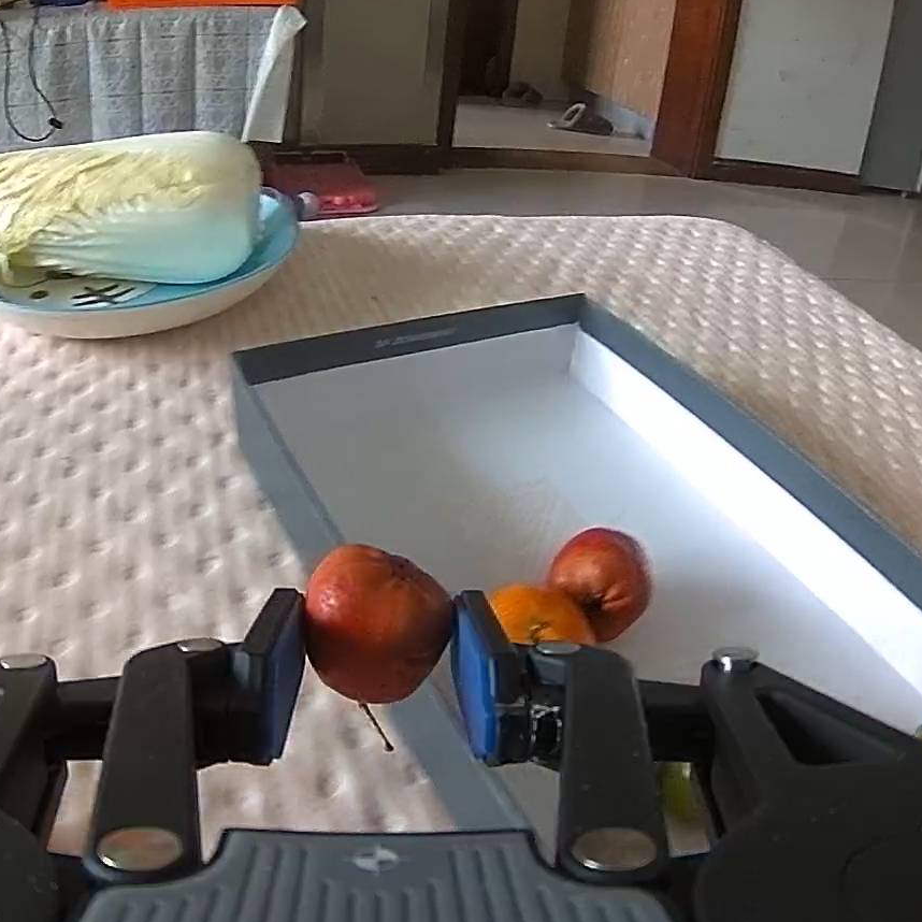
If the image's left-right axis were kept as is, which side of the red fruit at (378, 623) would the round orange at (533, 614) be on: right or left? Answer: right
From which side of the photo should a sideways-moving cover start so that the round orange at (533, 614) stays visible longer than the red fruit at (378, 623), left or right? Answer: left
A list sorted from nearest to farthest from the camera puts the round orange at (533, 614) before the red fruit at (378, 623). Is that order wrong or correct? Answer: wrong
